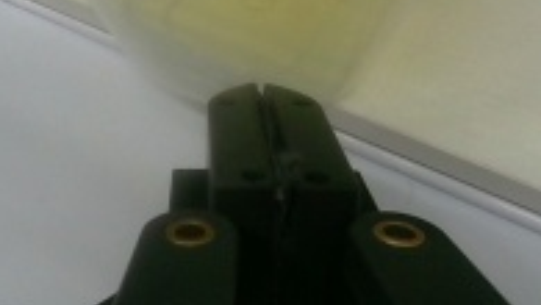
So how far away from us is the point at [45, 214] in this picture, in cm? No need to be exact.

15 centimeters from the camera.

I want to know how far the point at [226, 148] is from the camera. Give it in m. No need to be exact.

Roughly 0.09 meters.

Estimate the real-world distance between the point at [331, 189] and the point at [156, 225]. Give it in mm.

Roughly 23 millimeters in a straight line.

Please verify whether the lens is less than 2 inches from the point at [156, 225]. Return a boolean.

False

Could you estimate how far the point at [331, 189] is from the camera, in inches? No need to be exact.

The depth is 3 inches.

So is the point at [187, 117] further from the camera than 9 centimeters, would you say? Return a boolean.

True

